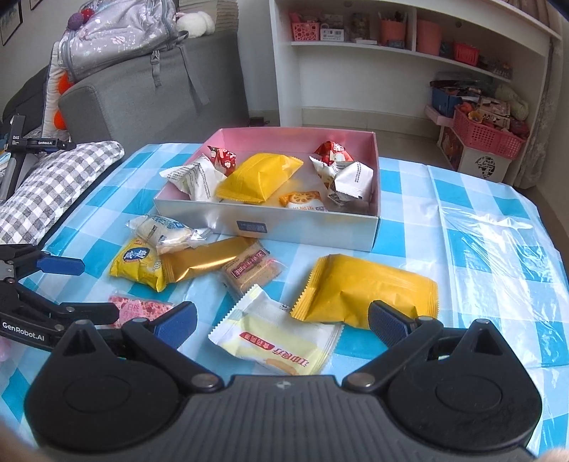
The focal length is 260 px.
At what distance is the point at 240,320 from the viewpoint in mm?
201

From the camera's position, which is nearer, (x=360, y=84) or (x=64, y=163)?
(x=64, y=163)

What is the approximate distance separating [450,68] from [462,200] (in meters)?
1.030

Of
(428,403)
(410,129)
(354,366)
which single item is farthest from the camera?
(410,129)

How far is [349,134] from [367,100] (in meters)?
0.943

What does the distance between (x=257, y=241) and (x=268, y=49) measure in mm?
1086

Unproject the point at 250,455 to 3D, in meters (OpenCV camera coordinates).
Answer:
(-0.006, 0.037, 0.035)

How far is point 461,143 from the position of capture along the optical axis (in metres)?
0.798

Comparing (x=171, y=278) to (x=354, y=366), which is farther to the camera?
(x=171, y=278)

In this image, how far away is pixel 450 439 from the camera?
0.031 metres

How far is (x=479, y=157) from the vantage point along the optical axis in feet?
2.506

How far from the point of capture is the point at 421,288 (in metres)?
0.182

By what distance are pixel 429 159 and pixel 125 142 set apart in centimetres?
110.7

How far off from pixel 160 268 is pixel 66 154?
41.5cm

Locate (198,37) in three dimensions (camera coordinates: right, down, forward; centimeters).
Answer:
(-28.1, -69.1, 66.3)

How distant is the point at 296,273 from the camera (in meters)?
0.246

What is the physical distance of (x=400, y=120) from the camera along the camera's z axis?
1.098m

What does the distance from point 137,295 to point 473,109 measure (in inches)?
42.70

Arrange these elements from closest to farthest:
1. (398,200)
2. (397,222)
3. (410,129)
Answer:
1. (397,222)
2. (398,200)
3. (410,129)

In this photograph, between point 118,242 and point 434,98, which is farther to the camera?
point 434,98

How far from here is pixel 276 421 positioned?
1.72 inches

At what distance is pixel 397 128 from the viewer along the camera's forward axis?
112.9cm

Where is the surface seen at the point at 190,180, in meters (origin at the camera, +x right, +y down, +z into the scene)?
(-0.113, -0.075, 0.304)
